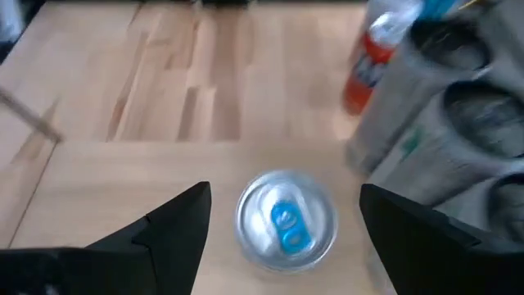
The gripper tips — how far from the can at pixel column 286, row 222? No need to be exact. Answer: 166 millimeters
